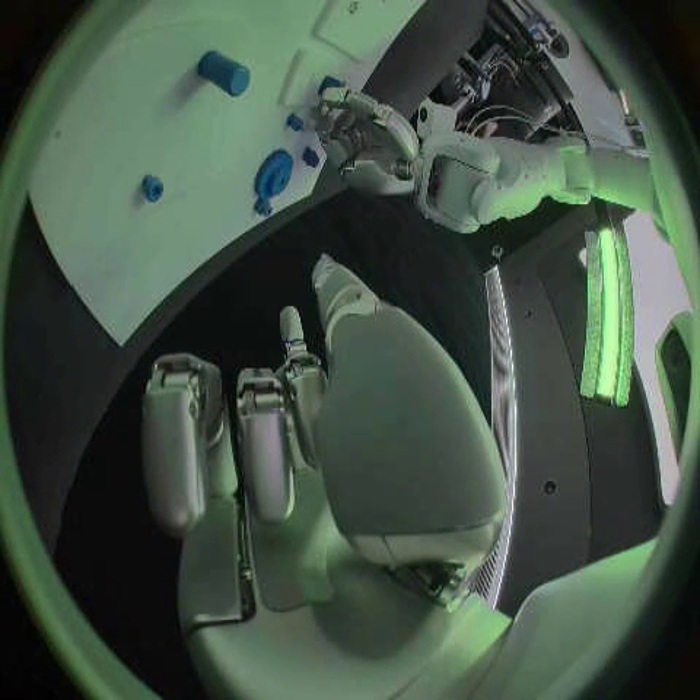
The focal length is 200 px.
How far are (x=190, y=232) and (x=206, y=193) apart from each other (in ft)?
0.13

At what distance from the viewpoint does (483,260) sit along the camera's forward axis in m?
2.18

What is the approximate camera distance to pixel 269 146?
0.17 m

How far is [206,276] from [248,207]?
0.366 ft

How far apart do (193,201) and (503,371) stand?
197.2cm

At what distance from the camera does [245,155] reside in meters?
0.15

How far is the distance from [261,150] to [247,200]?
2.38 inches

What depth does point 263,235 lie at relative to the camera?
1.123 feet

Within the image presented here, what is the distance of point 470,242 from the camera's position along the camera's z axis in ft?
7.03

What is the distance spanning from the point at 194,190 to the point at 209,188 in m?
0.02

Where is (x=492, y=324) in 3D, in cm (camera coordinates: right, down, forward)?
(152.3, -20.9, 169.6)

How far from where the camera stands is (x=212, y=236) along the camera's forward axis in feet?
0.65

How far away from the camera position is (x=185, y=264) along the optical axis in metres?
0.18

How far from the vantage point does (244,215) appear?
0.23m

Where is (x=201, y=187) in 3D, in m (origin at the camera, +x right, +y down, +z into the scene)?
(-0.136, -0.123, 0.132)

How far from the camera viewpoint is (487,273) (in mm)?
2160

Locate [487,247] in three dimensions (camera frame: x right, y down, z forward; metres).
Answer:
(1.918, -1.104, 2.097)
